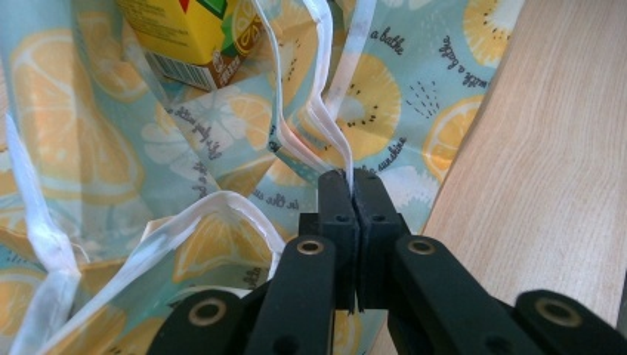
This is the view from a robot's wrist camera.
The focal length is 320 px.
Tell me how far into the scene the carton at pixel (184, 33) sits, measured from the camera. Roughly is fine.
approx. 0.14 m
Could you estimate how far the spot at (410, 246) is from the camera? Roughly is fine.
approx. 0.07 m
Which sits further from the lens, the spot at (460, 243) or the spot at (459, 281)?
the spot at (460, 243)
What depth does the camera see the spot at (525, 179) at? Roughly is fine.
approx. 0.15 m
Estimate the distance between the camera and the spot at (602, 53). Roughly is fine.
approx. 0.18 m
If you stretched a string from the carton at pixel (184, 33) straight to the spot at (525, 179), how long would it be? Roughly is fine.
approx. 0.17 m
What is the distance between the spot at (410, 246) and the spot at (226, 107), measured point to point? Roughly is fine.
approx. 0.13 m
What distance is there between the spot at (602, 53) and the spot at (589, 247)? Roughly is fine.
approx. 0.12 m
